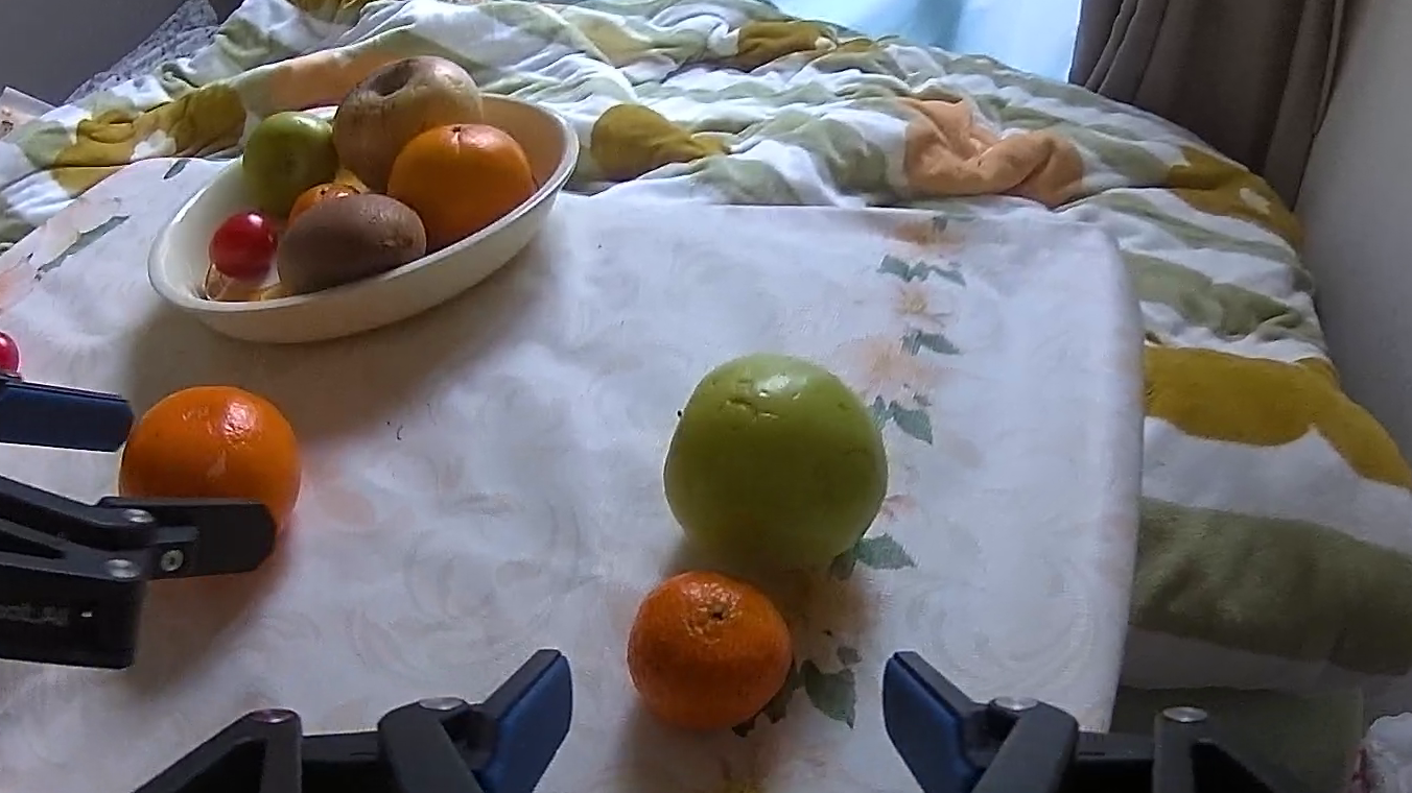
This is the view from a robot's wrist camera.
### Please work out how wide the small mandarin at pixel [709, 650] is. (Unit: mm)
Maybe 36 millimeters.

